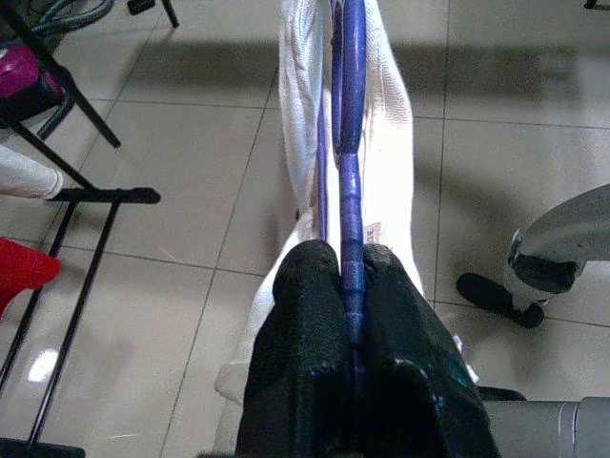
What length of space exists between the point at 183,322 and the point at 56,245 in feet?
1.433

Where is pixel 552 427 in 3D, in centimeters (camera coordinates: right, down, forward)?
(22.5, 17.6, 35.4)

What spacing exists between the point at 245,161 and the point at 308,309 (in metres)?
1.054

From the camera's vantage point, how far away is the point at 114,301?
37.85 inches

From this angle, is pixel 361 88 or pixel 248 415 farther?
pixel 361 88

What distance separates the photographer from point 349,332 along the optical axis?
0.226 ft

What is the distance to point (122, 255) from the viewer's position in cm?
101.2

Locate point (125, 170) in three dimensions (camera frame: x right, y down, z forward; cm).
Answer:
(-52.7, -18.7, 112.1)

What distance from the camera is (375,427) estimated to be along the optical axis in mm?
62

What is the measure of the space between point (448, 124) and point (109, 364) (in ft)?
3.548

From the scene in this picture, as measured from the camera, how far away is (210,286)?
37.53 inches

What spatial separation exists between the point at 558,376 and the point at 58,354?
1.120m

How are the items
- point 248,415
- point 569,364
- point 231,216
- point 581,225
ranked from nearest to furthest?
point 248,415, point 581,225, point 569,364, point 231,216

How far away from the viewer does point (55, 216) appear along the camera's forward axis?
1086 millimetres

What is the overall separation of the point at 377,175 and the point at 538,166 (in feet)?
3.486

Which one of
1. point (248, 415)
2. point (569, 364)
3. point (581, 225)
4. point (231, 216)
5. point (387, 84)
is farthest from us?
point (231, 216)

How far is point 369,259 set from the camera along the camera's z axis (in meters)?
0.082

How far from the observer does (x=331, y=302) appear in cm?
6.9

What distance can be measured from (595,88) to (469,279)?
2.332ft

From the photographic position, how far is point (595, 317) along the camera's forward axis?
0.831 m

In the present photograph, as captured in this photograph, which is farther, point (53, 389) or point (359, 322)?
point (53, 389)

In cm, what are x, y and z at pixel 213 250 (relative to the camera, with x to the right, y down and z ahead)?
(-23.9, 4.1, 98.8)

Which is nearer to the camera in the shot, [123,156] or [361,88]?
[361,88]
